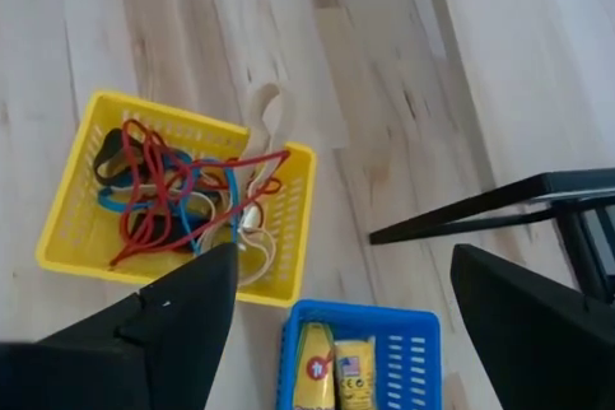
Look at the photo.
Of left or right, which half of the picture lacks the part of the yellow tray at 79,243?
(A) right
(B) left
(A)

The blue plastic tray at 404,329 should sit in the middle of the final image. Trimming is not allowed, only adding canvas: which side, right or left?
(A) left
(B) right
(B)

